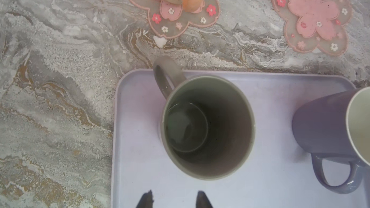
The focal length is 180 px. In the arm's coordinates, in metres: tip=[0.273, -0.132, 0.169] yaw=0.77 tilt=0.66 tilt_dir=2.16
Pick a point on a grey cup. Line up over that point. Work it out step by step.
Grey cup: at (207, 127)
Spot straight below the gripper: (157, 160)
Offset right in the image: about 0.070 m
Offset up in the image: about 0.042 m
Image right, in the arm's axes = (cos(yaw), sin(yaw)) = (cos(0.77), sin(0.77)) = (0.718, 0.696)
Image up, in the arm's axes = (-sin(yaw), cos(yaw)) = (-0.696, 0.718)
Move = offset right * image right + offset up * image up = 0.070 * (0.718, 0.696) + 0.042 * (-0.696, 0.718) = (0.021, 0.079) m
Goal = tip + move = (0.273, -0.132) + (0.021, 0.079) = (0.294, -0.053) m
Distance to move = sqrt(0.021^2 + 0.079^2) = 0.082 m
Already lined up (within 0.02 m)? 0.082 >= 0.02, so no
